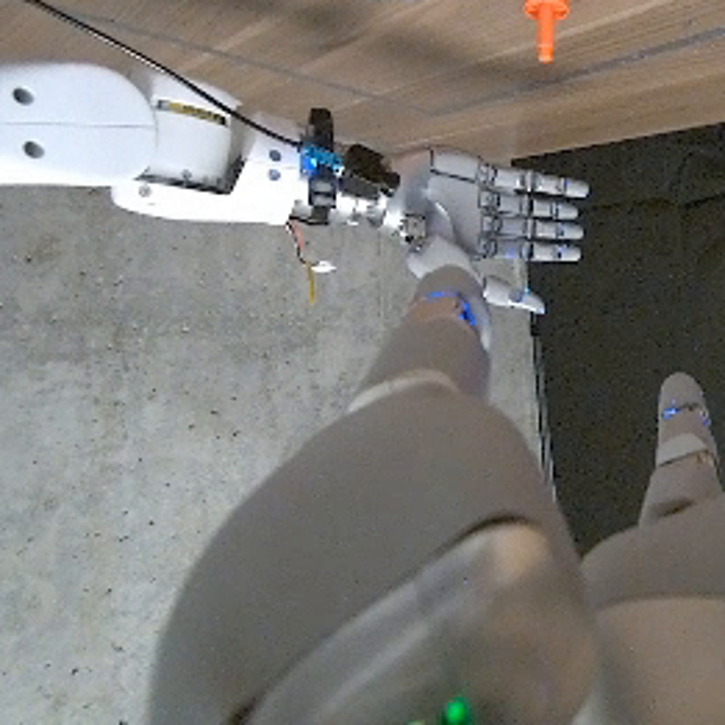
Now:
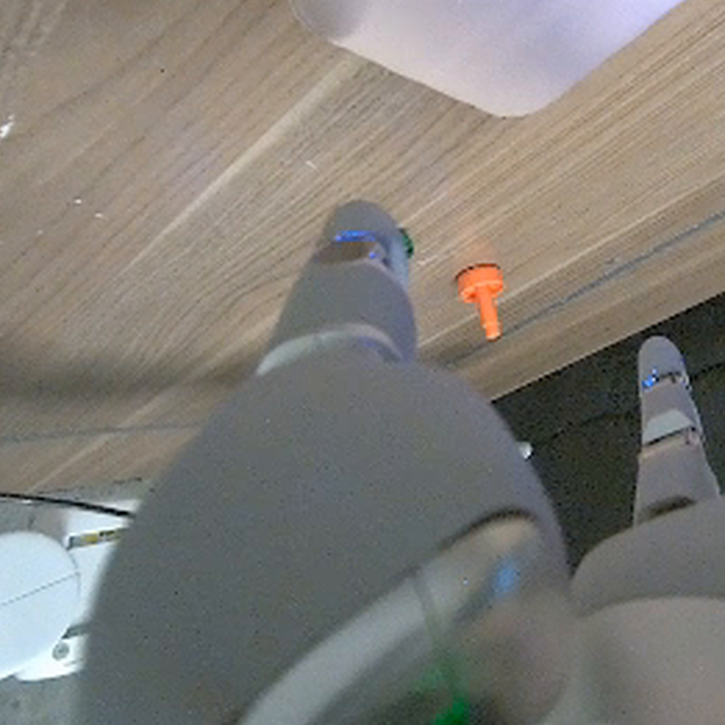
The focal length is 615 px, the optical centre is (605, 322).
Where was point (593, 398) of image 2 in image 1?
[653, 175]
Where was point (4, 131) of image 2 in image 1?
out of view
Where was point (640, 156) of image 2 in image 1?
out of view
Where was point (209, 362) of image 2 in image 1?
out of view
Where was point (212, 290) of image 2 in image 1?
out of view
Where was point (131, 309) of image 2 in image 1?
out of view
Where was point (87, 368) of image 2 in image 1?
out of view
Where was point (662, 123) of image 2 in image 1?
out of view
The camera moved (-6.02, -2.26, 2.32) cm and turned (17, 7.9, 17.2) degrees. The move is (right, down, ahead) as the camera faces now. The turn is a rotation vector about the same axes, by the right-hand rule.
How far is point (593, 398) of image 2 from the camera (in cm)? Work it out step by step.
Match in image 1: (653, 175)
Lens distortion: small, but non-square pixels can throw off triangulation
Depth by eye ≈ 99.1 cm
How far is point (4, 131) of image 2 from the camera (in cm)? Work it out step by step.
Match in image 1: out of view, so can't triangulate
Depth by eye ≈ 23.1 cm
